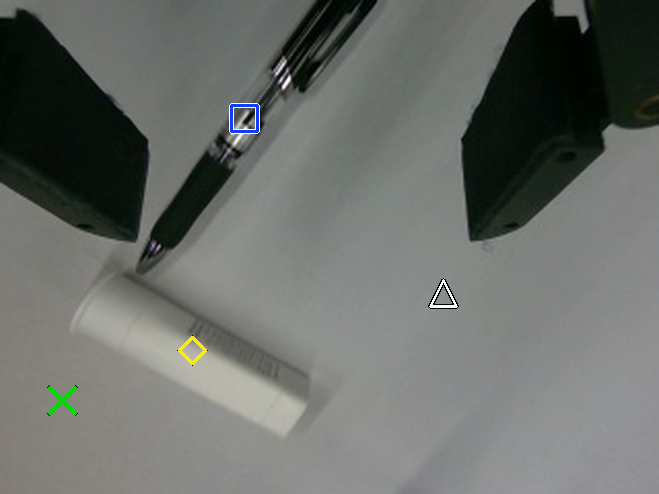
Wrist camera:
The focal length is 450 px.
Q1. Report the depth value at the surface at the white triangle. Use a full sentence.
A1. The scene depth at the surface at the white triangle is 17.5 cm.

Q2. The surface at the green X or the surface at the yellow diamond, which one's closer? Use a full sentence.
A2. Measured from the camera, the closer of the surface at the yellow diamond and the surface at the green X is the surface at the yellow diamond.

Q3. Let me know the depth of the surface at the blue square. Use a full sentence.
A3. The range from the camera to the surface at the blue square is 15.9 cm.

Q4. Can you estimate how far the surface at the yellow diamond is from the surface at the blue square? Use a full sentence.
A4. The real-world distance between the surface at the blue square and the surface at the yellow diamond is approximately 8.5 cm.

